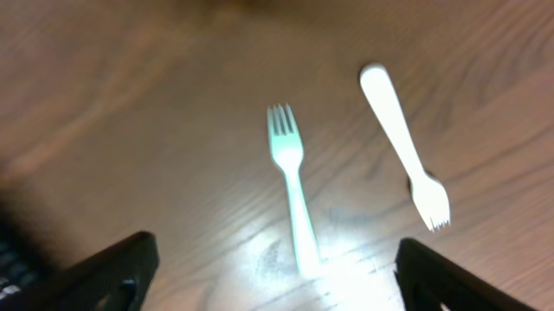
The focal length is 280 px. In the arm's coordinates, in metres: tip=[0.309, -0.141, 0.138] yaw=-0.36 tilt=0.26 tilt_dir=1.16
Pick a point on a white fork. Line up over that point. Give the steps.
White fork: pixel (286, 142)
Going straight down, the gripper lands at: (272, 164)
Error right in the image ≈ 0.011 m
Error up in the image ≈ 0.019 m
Image right, in the arm's axes = (cos(yaw), sin(yaw)) = (cos(-0.36), sin(-0.36)) = (0.936, -0.352)
Image up, in the arm's axes = (-sin(yaw), cos(yaw)) = (0.352, 0.936)
Move = error right × image right + error up × image up = 0.011 × (0.936, -0.352) + 0.019 × (0.352, 0.936) = (0.017, 0.014) m
Goal = tip + move = (0.309, -0.141) + (0.017, 0.014) = (0.326, -0.127) m
Distance to move = √(0.017² + 0.014²) = 0.022 m
Lined up before moving (within 0.02 m)? 0.022 ≥ 0.02, so no
